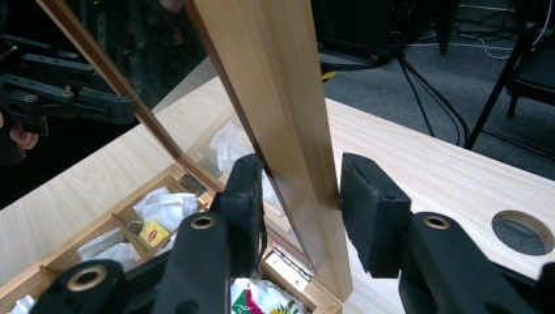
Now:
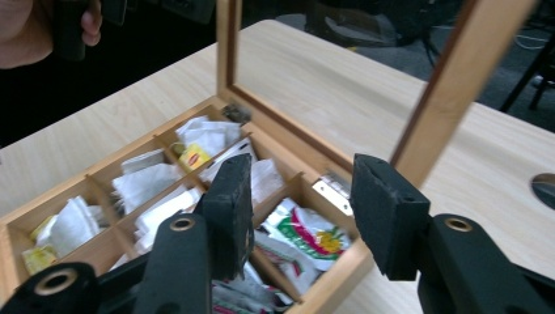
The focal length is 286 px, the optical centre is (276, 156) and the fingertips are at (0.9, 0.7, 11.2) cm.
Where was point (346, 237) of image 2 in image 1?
[302, 312]
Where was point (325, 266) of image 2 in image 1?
out of view
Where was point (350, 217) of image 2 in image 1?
[302, 293]
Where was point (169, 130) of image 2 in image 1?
[127, 206]
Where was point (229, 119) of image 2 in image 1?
[186, 190]
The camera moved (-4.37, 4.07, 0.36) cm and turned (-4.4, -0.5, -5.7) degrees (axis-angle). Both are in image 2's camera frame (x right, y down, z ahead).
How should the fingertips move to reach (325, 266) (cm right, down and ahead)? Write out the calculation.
In image 1: out of view, so can't triangulate
Depth ≈ 18.8 cm
Right of the camera = (x - centre x) * depth / focal length = (325 - 276) * 18.8 / 286 = 3.2 cm
Down from the camera = (y - centre y) * depth / focal length = (266 - 156) * 18.8 / 286 = 7.2 cm
From the fingertips = (right, down, depth) - fingertips = (3.2, 7.2, 18.8) - (0.9, 0.7, 11.2) = (2.3, 6.5, 7.6) cm
Between the fingers? no
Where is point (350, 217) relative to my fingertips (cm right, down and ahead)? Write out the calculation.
In image 1: (302, 293)
Lens distortion: small
Corrected for the turn = (302, 293) rotated by (4.4, 0.5, 5.7) degrees = (291, 269)
Parallax in x = 291 - 350 = -59 px
Pixels from centre = 291 - 276 = 15 px
Depth = (focal length * move right - pixels from centre * move ahead) / parallax = (286 * (-4.37) - 15 * 0.36) / (-59) = (-1249.82 - 5.4) / (-59) = -1255.22 / (-59) = 21.3 cm
Right of the camera = (x - centre x) * depth / focal length = (350 - 276) * 21.3 / 286 = 5.5 cm
Down from the camera = (y - centre y) * depth / focal length = (217 - 156) * 21.3 / 286 = 4.5 cm
From the fingertips = (right, down, depth) - fingertips = (5.5, 4.5, 21.3) - (0.9, 0.7, 11.2) = (4.6, 3.8, 10.1) cm
Between the fingers? no
